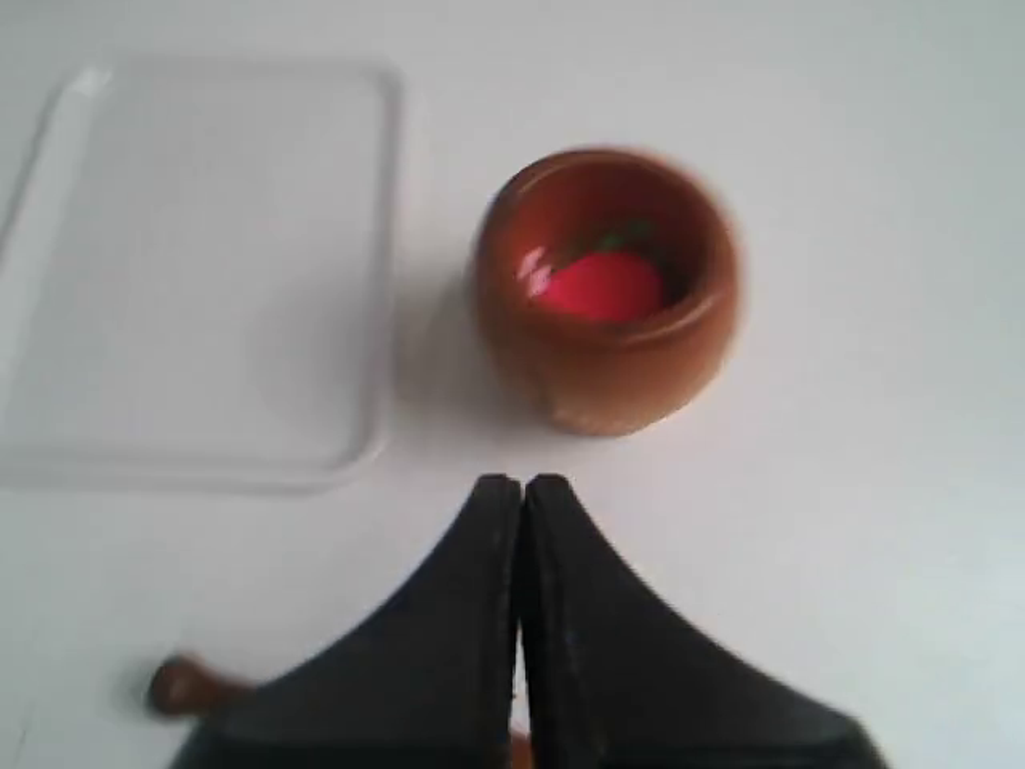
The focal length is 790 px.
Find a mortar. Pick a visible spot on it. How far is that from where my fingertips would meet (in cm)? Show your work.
Where the fingertips would meet: pixel (520, 574), depth ≈ 12.0 cm
Mortar: pixel (617, 361), depth ≈ 26.3 cm
Forward = object depth − fingertip depth = 26.3 − 12.0 = 14.3 cm
Right of the fingertips ≈ 3.4 cm
Down from the fingertips ≈ -3.1 cm
Distance = √(forward² + right² + down²) = √(14.3² + 3.4² + (-3.1)²) = 15.0 cm
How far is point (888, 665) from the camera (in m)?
0.321
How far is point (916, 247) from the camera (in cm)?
40.5
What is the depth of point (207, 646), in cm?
32.5
